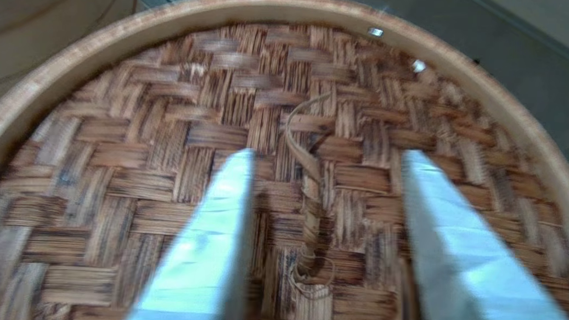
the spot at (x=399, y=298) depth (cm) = 13.7
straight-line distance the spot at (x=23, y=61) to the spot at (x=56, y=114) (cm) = 10.0
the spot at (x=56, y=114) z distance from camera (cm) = 16.4
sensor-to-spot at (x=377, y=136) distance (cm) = 17.1
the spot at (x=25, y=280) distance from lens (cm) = 13.3
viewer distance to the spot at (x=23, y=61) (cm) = 23.0
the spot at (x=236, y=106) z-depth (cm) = 17.4
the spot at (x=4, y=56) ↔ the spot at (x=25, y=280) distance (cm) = 15.6
